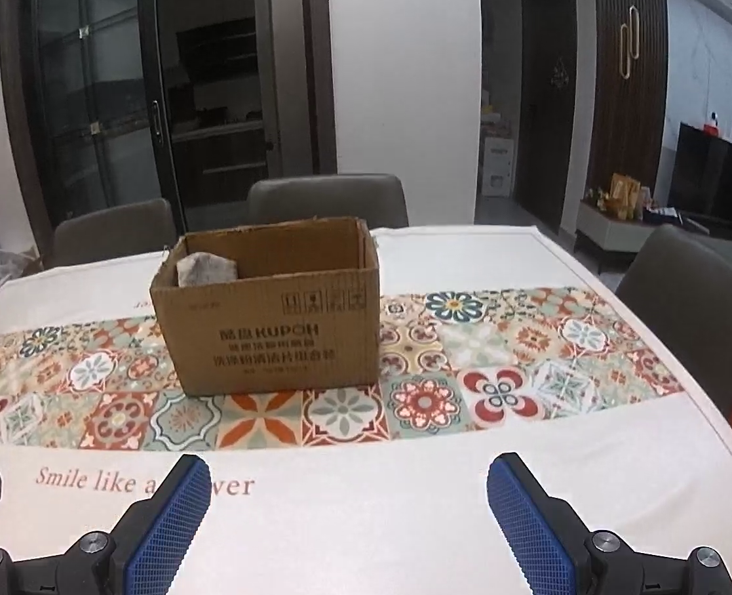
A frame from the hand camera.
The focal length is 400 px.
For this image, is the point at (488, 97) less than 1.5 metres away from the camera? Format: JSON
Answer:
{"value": false}
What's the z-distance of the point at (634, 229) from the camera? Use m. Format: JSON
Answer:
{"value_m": 2.20}
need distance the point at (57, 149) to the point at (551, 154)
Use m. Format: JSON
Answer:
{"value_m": 3.41}
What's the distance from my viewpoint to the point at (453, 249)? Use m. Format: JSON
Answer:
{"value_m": 0.81}
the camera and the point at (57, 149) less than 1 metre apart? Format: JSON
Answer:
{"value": false}
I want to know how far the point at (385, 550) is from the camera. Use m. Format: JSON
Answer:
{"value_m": 0.29}
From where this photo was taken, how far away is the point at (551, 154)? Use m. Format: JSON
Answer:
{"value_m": 2.97}
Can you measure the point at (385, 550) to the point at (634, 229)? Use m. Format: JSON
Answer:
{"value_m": 2.67}
